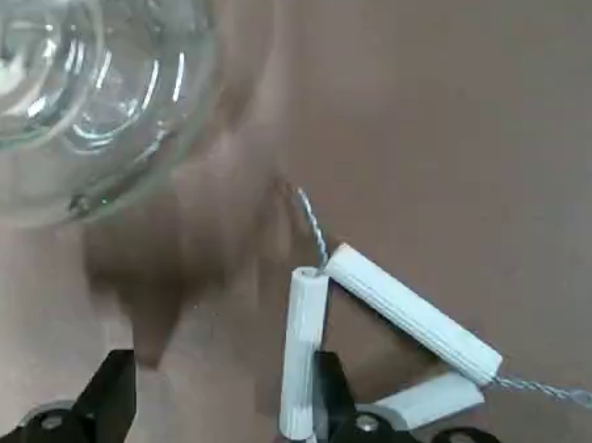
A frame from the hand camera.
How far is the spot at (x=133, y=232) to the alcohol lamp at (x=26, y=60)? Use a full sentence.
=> The spot at (x=133, y=232) and the alcohol lamp at (x=26, y=60) are 0.083 m apart.
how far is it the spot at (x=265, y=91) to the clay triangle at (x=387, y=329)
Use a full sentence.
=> The spot at (x=265, y=91) and the clay triangle at (x=387, y=329) are 0.083 m apart.
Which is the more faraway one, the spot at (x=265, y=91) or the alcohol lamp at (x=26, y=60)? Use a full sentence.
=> Between the spot at (x=265, y=91) and the alcohol lamp at (x=26, y=60), the greater distance from the camera belongs to the spot at (x=265, y=91).
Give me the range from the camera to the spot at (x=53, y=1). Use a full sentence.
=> In camera coordinates, the spot at (x=53, y=1) has a depth of 0.066 m.
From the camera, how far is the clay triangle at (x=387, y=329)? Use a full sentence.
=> The distance from the camera to the clay triangle at (x=387, y=329) comes out to 0.164 m.
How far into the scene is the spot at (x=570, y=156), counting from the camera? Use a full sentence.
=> The spot at (x=570, y=156) has a depth from the camera of 0.152 m.
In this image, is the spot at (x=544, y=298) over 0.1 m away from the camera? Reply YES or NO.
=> YES
